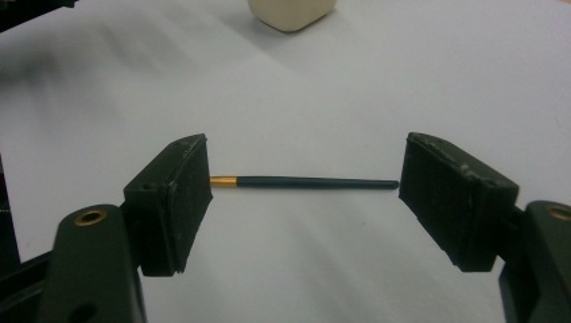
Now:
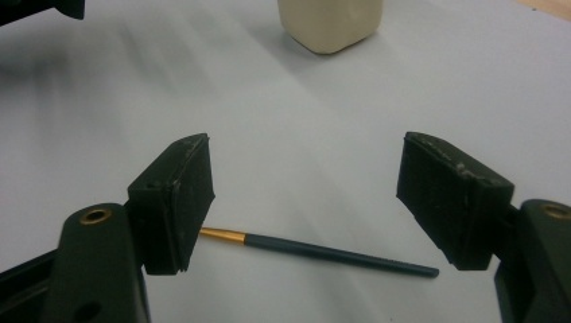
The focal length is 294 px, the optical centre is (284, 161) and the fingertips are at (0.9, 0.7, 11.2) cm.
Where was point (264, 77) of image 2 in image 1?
[240, 56]
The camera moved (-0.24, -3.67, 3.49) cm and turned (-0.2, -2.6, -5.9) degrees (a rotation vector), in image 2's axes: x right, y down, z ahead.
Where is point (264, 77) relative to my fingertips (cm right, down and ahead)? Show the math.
Same point in image 1: (240, 56)
Lens distortion: small
With the camera's turn undone = (240, 56) rotated by (0.2, 2.6, 5.9) degrees = (264, 52)
Shift in y = 52 − 77 = -25 px
Pixels from centre = 52 − 161 = -109 px
Depth = (focal length × move down − pixels from centre × move ahead) / shift = (294 × (-3.67) − (-109) × 3.49) / (-25) = (-1078.98 − (-380.41)) / (-25) = -698.57 / (-25) = 27.9 cm
Right of the camera = (x − centre x) × depth / focal length = (264 − 284) × 27.9 / 294 = -1.9 cm
Down from the camera = (y − centre y) × depth / focal length = (77 − 161) × 27.9 / 294 = -8.0 cm
From the fingertips = (right, down, depth) − fingertips = (-1.9, -8.0, 27.9) − (0.9, 0.7, 11.2) = (-2.8, -8.7, 16.7) cm
Between the fingers? no
